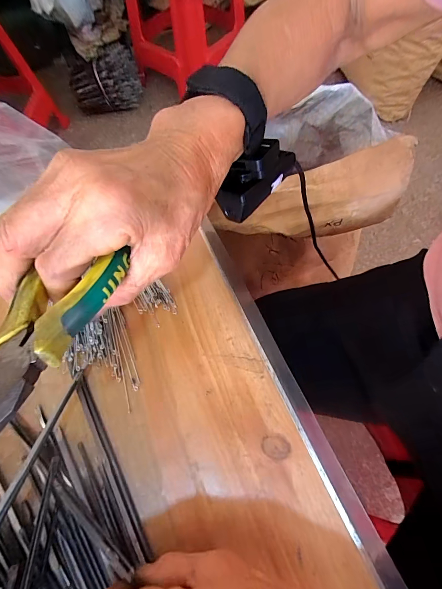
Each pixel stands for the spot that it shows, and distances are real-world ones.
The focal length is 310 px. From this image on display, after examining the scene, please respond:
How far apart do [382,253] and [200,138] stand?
99.7 centimetres

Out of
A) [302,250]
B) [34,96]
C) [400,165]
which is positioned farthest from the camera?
[34,96]

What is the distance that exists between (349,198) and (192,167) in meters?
0.296

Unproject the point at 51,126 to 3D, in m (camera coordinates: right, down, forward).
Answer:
(-0.780, -0.769, 1.403)

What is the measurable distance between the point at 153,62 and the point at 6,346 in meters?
1.580

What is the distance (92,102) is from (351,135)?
48.20 inches

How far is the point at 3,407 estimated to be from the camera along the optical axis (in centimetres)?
12.3

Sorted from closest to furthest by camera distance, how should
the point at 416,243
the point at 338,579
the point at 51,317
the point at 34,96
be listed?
the point at 51,317, the point at 338,579, the point at 416,243, the point at 34,96

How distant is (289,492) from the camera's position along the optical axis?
21.5 cm

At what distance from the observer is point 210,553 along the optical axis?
166mm

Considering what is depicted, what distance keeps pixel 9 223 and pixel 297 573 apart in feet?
0.870

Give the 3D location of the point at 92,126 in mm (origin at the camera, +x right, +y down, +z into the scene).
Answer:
(-590, -773, 1409)

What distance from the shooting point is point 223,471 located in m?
0.222

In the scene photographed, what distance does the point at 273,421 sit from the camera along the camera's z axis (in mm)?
235

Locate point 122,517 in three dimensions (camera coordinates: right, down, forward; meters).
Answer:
(-0.068, 0.154, 0.209)

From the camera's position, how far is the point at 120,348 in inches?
10.17

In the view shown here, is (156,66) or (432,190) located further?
(156,66)

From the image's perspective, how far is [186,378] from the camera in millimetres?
251

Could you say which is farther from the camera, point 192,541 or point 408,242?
point 408,242

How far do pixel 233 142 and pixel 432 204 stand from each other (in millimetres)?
1160

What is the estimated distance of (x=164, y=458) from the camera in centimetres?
22.6

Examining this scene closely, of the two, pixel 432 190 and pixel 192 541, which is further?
pixel 432 190

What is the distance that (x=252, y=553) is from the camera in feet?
0.655
